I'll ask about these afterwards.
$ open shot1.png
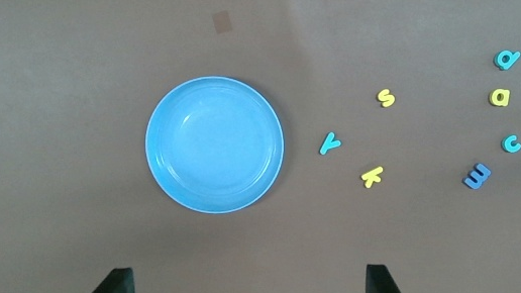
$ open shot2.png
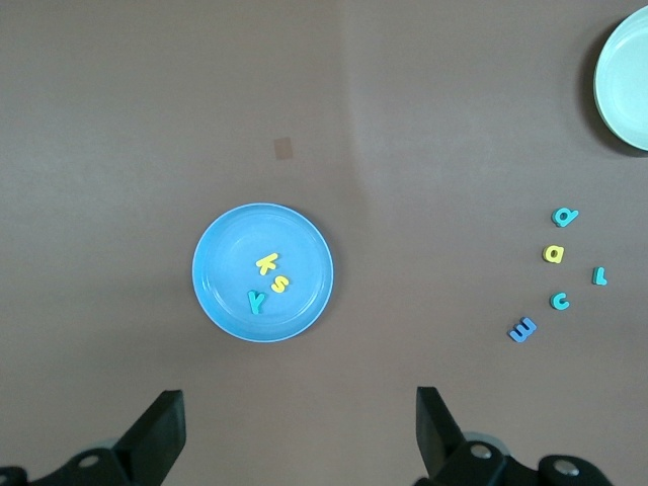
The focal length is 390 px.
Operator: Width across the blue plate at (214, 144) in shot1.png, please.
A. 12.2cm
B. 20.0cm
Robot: B.
